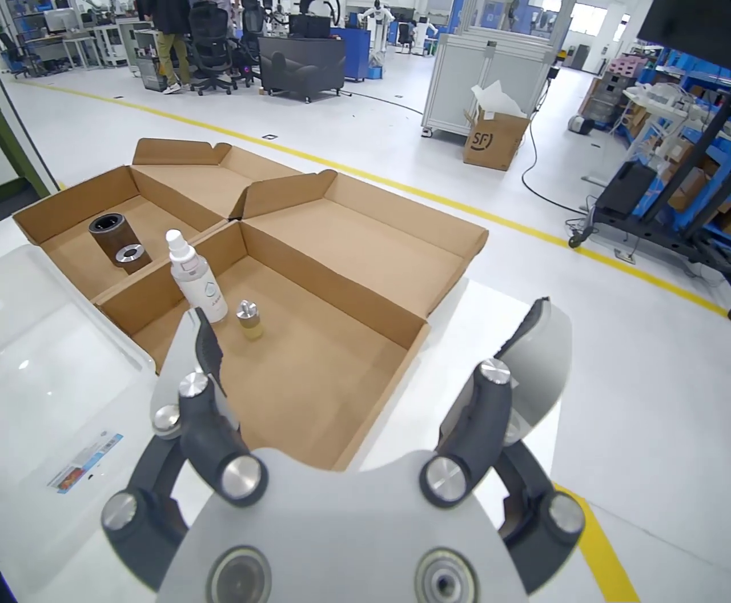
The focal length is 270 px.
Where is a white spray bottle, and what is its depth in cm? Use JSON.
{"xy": [194, 280], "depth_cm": 30.7}
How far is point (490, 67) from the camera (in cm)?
180.8
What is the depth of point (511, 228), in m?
1.579
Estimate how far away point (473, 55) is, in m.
1.826
